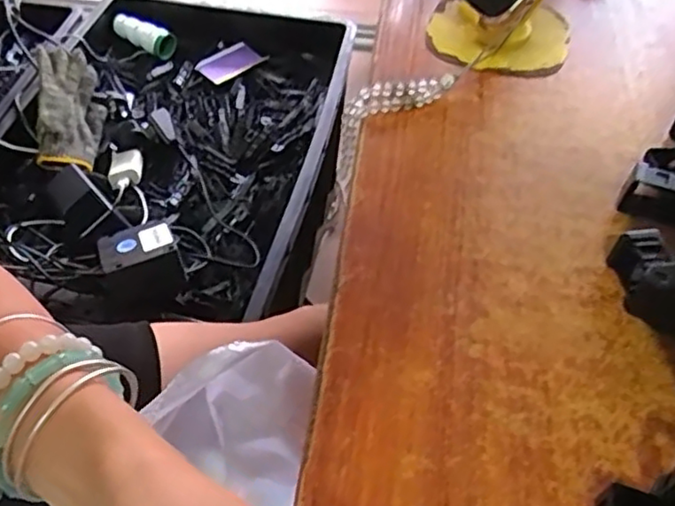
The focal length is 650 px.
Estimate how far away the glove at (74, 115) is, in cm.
87.6
